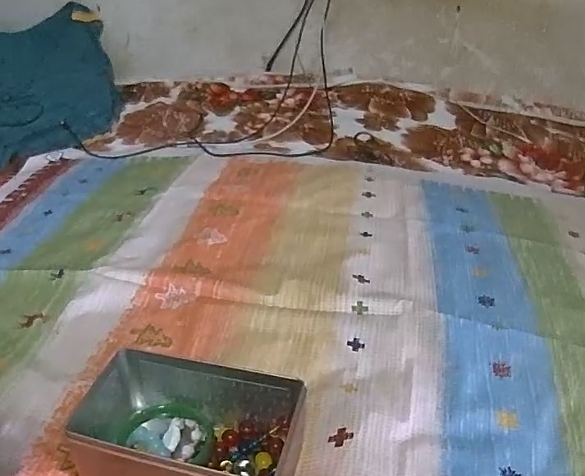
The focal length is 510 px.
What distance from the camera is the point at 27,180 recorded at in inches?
32.52

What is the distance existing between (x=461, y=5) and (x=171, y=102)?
0.695 meters

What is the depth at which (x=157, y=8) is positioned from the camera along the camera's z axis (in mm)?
1159

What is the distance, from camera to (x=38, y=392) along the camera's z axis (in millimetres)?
375

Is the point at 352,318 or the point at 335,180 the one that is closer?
the point at 352,318

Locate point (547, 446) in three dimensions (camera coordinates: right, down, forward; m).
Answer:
(0.220, 0.157, 0.357)

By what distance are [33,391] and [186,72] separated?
101.7 centimetres

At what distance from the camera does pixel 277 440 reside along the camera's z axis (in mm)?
344

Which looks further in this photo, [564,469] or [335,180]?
[335,180]

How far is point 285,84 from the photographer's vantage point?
116.4 cm

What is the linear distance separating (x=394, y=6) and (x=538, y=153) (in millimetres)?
441

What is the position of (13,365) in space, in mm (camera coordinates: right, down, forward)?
(-258, 110, 405)

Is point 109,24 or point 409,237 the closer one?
point 409,237

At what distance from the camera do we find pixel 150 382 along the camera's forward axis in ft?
1.180

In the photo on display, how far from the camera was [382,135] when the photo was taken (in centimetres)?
97.3

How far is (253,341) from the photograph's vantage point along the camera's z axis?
1.513ft

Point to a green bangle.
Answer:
(172, 425)

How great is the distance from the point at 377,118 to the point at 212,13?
0.480 m
